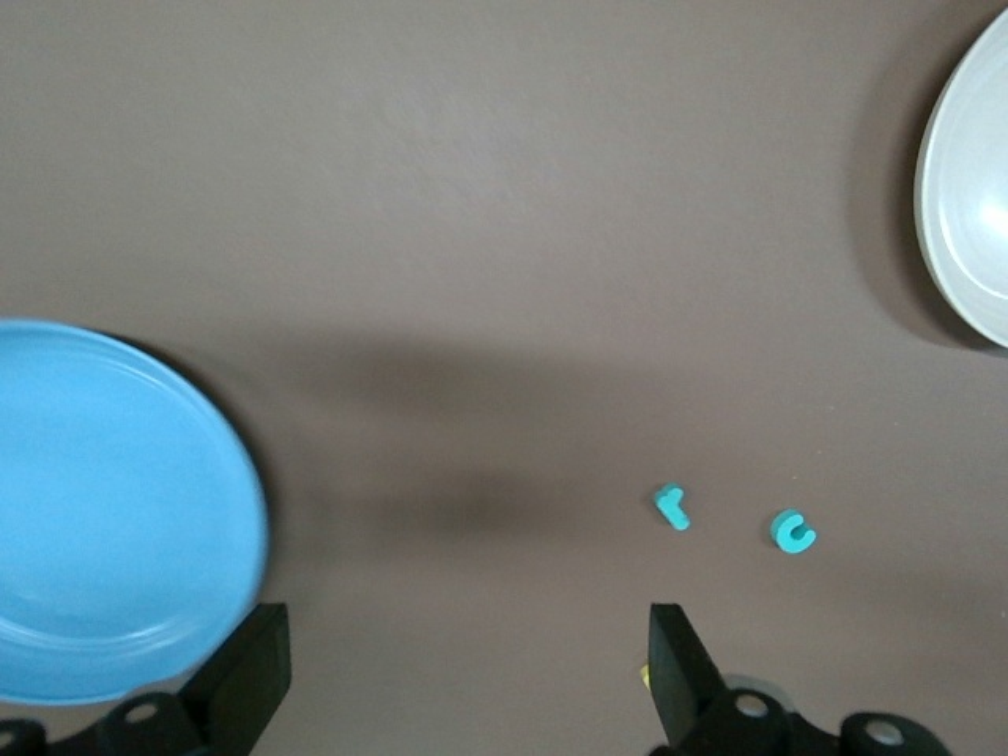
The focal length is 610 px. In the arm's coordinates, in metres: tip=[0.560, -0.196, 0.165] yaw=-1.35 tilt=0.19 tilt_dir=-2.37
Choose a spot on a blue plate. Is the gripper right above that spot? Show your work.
Blue plate: pixel (112, 514)
Spot straight below the gripper: (456, 420)
Error right in the picture ≈ -0.183 m
Error up in the picture ≈ -0.040 m
Picture right, in the arm's axes = (cos(yaw), sin(yaw)) = (cos(-1.35), sin(-1.35)) = (0.219, -0.976)
Picture up, in the arm's axes = (-sin(yaw), cos(yaw)) = (0.976, 0.219)
Move = error right × picture right + error up × picture up = -0.183 × (0.219, -0.976) + (-0.040) × (0.976, 0.219) = (-0.079, 0.170) m
Target = tip + move = (0.560, -0.196) + (-0.079, 0.170) = (0.481, -0.026) m
Distance to move = √((-0.079)² + 0.170²) = 0.187 m
Lined up (within 0.02 m)? 0.187 ≥ 0.02, so no
